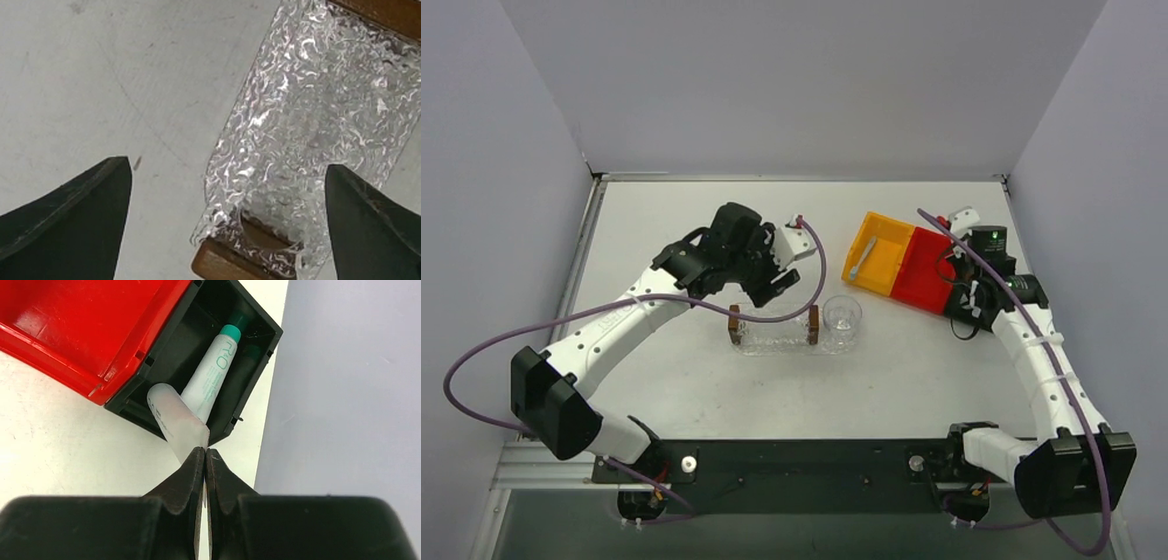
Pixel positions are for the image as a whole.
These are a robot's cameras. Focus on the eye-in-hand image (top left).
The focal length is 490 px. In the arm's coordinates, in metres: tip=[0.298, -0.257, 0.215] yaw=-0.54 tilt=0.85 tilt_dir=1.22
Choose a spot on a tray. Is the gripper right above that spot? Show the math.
Tray: at (344, 99)
Where the gripper would land: (299, 124)
Offset right in the picture: about 0.030 m
Offset up in the picture: about 0.018 m
Picture right, in the arm's axes = (cos(yaw), sin(yaw)) = (cos(-0.54), sin(-0.54)) = (0.858, -0.514)
Picture up, in the arm's axes = (-sin(yaw), cos(yaw)) = (0.514, 0.858)
Move = offset right * picture right + offset up * picture up = 0.030 * (0.858, -0.514) + 0.018 * (0.514, 0.858) = (0.035, 0.000) m
Goal = tip + move = (0.298, -0.257) + (0.035, 0.000) = (0.333, -0.257) m
Length of the move = sqrt(0.035^2 + 0.000^2) = 0.035 m
Lined up (within 0.02 m)? 0.035 >= 0.02, so no
